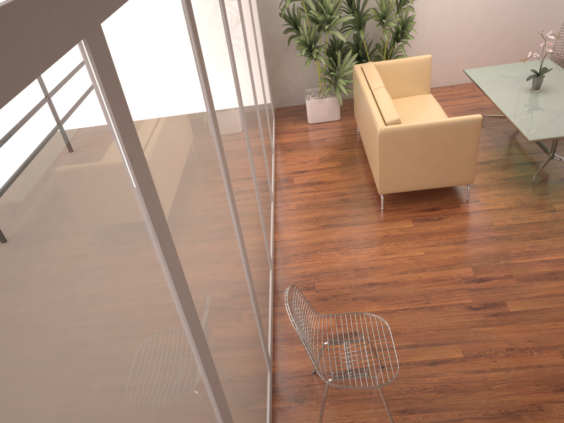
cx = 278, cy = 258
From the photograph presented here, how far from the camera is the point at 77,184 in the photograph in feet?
2.69

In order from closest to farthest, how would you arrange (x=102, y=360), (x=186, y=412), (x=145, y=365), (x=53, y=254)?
(x=53, y=254)
(x=102, y=360)
(x=145, y=365)
(x=186, y=412)

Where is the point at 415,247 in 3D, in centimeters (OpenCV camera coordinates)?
(114, -10, 406)

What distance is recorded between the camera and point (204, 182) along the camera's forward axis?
1794mm

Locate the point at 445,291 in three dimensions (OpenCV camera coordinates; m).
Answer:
(1.24, 0.24, 3.62)

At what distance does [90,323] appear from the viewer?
0.82 meters

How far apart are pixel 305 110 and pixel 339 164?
5.50ft

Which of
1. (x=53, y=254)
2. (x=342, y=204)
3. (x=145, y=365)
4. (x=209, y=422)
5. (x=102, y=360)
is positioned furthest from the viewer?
(x=342, y=204)

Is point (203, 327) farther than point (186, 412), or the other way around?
point (203, 327)

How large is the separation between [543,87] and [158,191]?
16.1ft

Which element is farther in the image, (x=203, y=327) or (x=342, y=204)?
(x=342, y=204)

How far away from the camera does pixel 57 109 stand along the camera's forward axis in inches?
30.7

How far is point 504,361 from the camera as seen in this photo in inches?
121

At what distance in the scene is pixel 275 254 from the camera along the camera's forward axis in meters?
4.24

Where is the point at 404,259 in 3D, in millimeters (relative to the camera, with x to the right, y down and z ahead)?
(1026, 8, 3955)

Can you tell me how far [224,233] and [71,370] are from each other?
1390mm

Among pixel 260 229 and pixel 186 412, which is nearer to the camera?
pixel 186 412

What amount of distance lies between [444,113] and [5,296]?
16.8ft

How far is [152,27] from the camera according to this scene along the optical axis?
1.35 metres

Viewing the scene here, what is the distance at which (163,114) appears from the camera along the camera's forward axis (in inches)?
54.0

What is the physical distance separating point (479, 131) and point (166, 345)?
147 inches

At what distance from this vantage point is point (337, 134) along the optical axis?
595 cm

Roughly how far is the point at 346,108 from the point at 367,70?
137 cm
